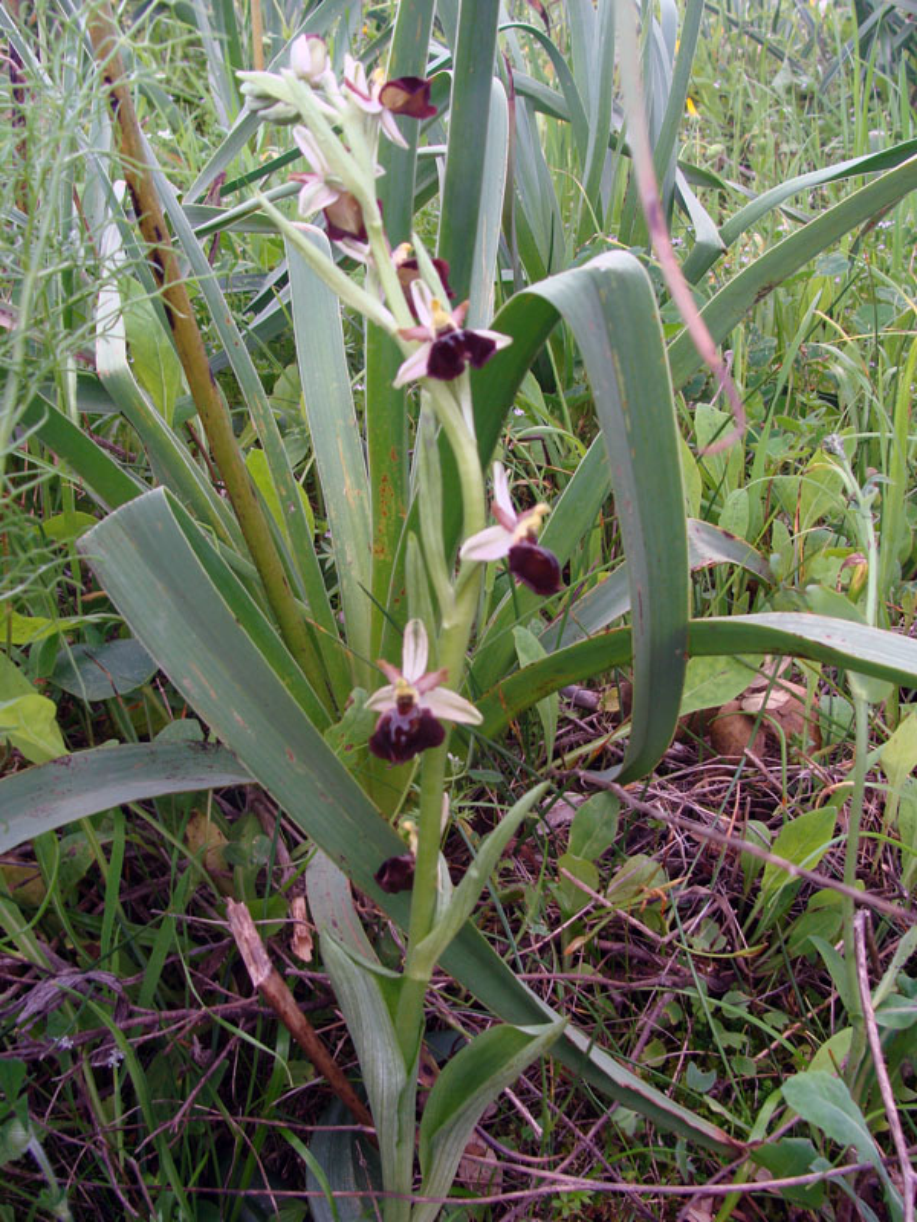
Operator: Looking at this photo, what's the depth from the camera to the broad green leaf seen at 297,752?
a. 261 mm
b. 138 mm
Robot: a
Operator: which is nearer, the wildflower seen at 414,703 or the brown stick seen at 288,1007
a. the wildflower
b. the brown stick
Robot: a
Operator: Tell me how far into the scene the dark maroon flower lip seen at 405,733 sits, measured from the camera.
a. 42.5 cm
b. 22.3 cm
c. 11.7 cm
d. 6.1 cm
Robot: b
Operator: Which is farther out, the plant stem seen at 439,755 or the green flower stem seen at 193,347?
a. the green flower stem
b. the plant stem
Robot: a
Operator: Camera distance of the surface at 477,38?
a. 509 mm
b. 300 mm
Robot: b
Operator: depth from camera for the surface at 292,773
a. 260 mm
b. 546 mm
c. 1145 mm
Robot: a
